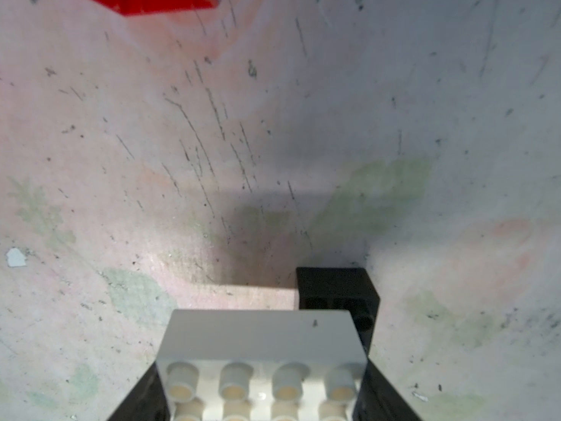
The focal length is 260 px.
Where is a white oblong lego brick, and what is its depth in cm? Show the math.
Pixel: (181, 384)
Edge pixels: (179, 402), (184, 362)
Apparent span = √((184 - 179)² + (402 - 362)²) = 40 px
Actual span ≈ 1.1 cm
Depth = focal length · actual span / apparent span = 260 · 1.1 / 40 = 7.2 cm
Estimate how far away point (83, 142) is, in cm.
10.3
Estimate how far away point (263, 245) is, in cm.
11.6
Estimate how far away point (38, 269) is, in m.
0.13
